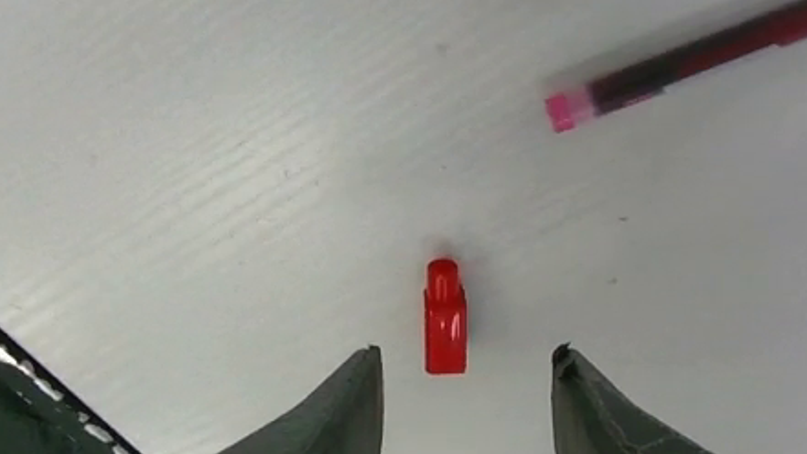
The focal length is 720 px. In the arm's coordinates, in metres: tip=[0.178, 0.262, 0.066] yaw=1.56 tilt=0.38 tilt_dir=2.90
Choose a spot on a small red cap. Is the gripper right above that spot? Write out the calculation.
Small red cap: pixel (445, 317)
Going straight down, the gripper lands at: (448, 231)
Gap right in the image ≈ -0.002 m
Gap up in the image ≈ -0.023 m
Image right, in the arm's axes = (cos(yaw), sin(yaw)) = (cos(1.56), sin(1.56)) = (0.011, 1.000)
Image up, in the arm's axes = (-sin(yaw), cos(yaw)) = (-1.000, 0.011)
Move = gap right × image right + gap up × image up = -0.002 × (0.011, 1.000) + (-0.023) × (-1.000, 0.011) = (0.023, -0.002) m
Goal = tip + move = (0.178, 0.262) + (0.023, -0.002) = (0.201, 0.260) m
Length of the move = √(0.023² + (-0.002)²) = 0.023 m
Lined up (within 0.02 m)? 0.023 ≥ 0.02, so no
